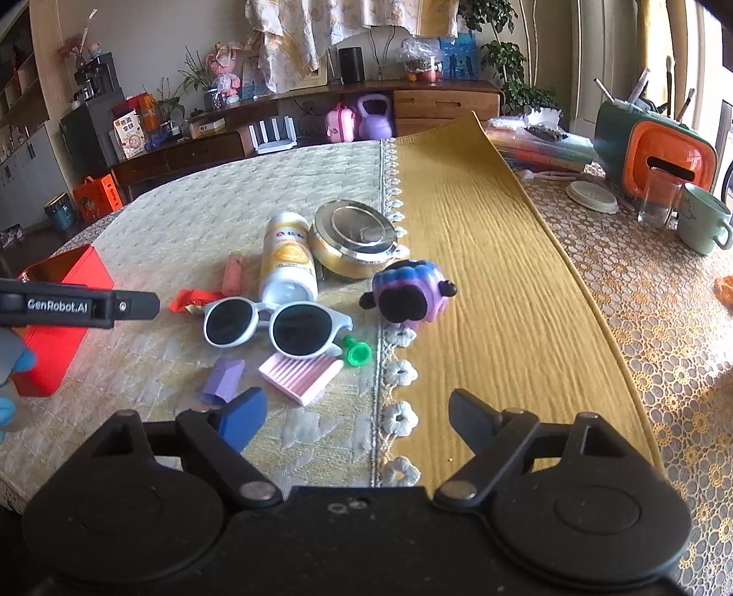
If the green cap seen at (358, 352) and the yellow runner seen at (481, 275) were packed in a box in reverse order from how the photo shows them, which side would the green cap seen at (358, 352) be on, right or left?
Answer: right
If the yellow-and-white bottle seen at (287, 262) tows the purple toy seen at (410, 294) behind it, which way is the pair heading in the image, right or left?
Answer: left
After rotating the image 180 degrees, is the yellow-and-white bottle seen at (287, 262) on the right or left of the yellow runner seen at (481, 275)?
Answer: right
